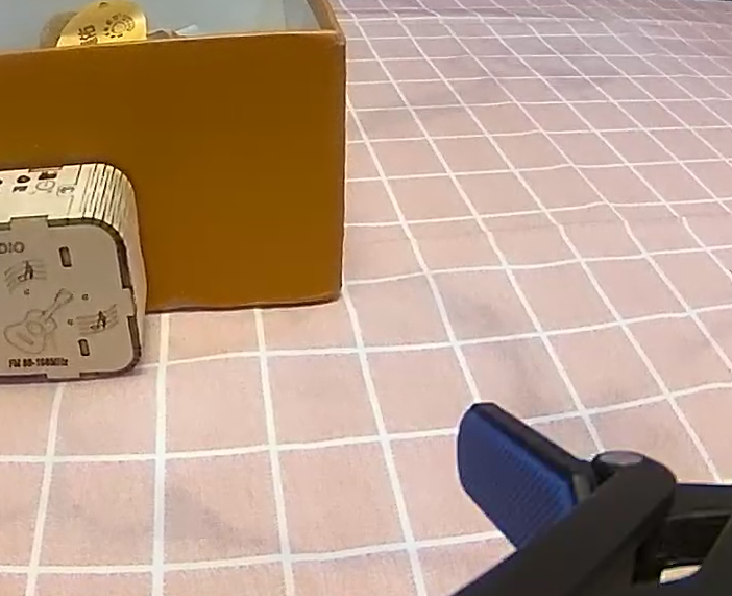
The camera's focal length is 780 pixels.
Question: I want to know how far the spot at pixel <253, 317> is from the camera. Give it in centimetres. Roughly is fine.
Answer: 32cm.

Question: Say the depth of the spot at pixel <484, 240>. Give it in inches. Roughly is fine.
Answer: 15in.

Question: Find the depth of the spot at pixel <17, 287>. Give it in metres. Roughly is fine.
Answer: 0.25m.

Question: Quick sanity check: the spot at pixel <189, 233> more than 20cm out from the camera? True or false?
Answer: True.

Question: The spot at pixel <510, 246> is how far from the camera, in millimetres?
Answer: 370mm.

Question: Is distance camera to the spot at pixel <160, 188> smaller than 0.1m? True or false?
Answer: False.

